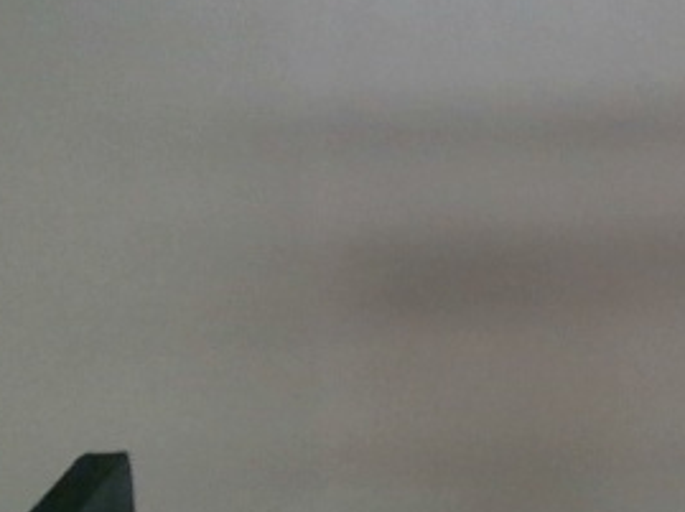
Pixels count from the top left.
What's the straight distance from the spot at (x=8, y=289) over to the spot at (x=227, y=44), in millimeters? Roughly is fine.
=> About 208 millimeters
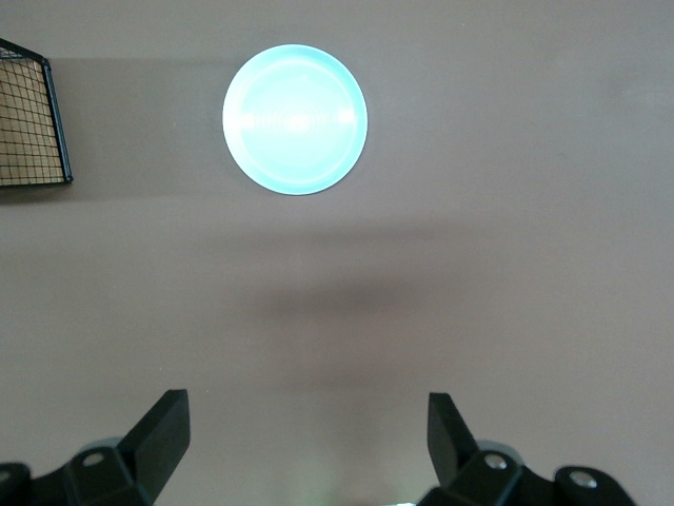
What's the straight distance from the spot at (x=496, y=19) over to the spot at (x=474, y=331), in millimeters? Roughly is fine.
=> About 433 millimeters
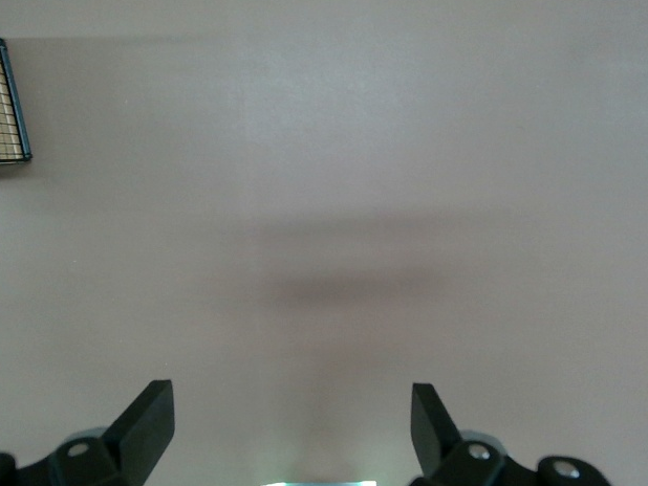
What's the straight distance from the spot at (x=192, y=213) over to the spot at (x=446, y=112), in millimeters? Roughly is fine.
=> About 376 millimeters
